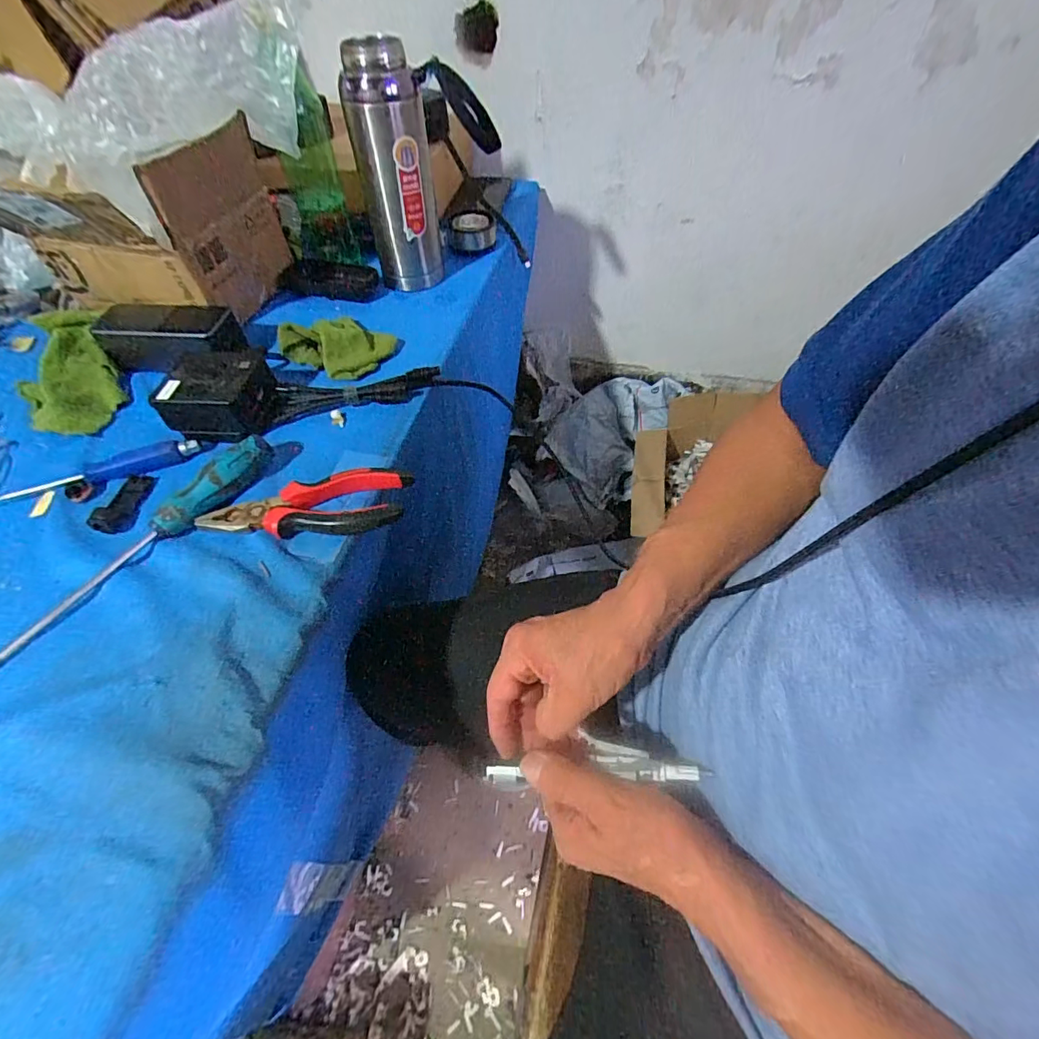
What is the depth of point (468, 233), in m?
0.62
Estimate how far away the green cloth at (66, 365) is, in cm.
49.5
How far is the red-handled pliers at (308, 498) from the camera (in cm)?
39.3
